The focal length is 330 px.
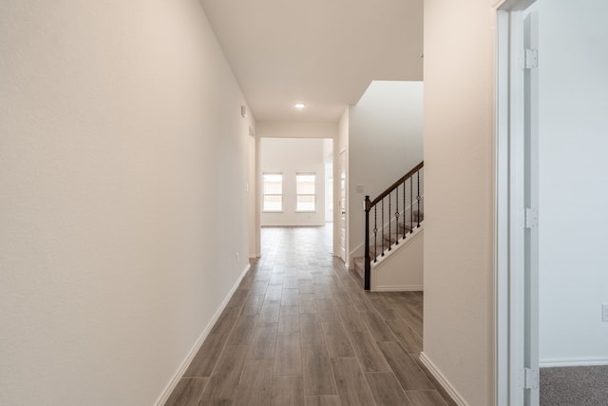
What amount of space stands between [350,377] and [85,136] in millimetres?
1936

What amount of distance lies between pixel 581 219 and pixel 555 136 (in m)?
0.58

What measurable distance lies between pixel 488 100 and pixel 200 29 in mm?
2118

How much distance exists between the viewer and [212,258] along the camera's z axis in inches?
115

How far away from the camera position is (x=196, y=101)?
2.46 metres

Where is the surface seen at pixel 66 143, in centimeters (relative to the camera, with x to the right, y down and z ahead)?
(-74, -19, 104)

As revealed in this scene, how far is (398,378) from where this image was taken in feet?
6.80

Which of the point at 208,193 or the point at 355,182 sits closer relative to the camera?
the point at 208,193

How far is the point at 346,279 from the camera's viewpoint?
4.68 m

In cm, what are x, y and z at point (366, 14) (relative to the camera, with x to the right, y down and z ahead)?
(50, -151, 264)

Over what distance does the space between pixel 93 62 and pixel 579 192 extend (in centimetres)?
281

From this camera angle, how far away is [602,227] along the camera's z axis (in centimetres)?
221

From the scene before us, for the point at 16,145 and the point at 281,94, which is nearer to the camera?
the point at 16,145

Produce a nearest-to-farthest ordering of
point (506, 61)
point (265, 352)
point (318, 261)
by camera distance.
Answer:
point (506, 61) < point (265, 352) < point (318, 261)

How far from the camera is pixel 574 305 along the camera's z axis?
221 cm

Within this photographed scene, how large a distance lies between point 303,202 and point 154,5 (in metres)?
11.6

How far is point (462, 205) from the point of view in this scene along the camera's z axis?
1.78m

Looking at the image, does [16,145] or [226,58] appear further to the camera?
[226,58]

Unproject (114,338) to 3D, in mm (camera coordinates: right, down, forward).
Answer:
(-757, 542, 1317)

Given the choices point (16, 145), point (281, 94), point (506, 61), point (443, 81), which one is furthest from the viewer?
point (281, 94)

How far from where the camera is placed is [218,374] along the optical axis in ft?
6.97

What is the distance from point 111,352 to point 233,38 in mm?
2739

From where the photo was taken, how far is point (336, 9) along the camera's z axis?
2562mm
